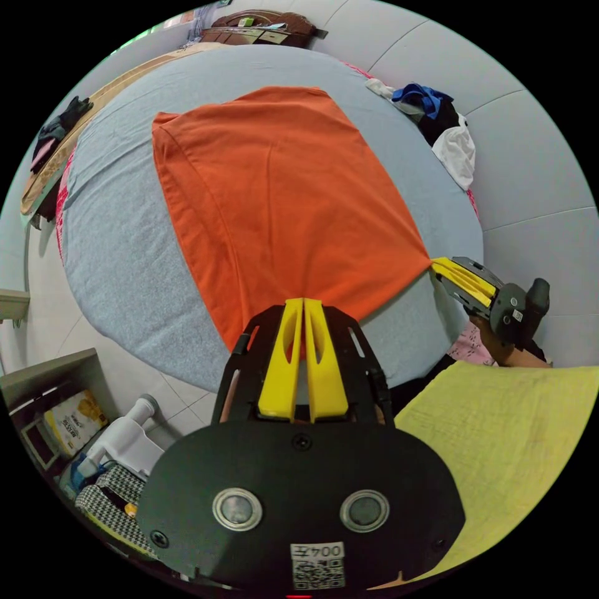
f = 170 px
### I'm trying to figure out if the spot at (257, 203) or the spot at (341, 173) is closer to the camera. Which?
The spot at (257, 203)

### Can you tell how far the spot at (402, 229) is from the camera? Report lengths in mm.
280 millimeters

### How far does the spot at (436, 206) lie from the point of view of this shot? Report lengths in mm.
357 millimeters

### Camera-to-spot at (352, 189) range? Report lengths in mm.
241 millimeters

